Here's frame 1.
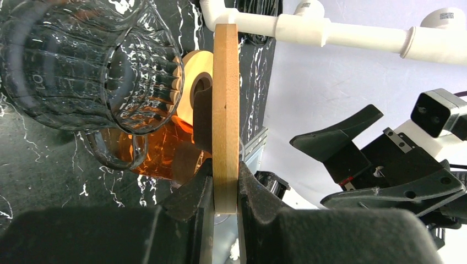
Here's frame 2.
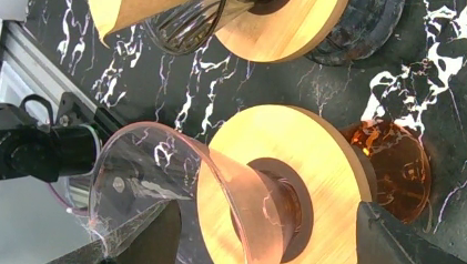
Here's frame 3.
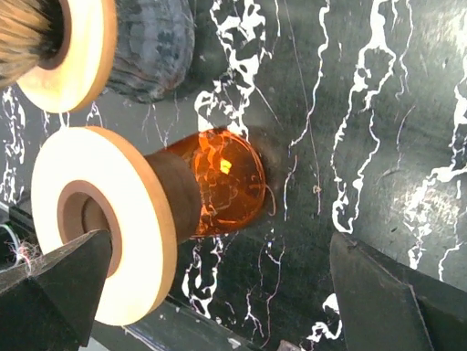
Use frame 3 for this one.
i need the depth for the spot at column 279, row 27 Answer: ~29.5 cm.
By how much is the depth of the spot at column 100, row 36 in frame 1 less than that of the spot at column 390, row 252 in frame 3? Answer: 13.3 cm.
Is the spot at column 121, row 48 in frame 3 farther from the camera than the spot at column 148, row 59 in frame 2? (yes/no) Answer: No.
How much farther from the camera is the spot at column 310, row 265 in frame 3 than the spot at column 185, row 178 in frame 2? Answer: 8.0 cm.
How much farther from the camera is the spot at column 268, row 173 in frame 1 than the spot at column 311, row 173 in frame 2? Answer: 30.9 cm.
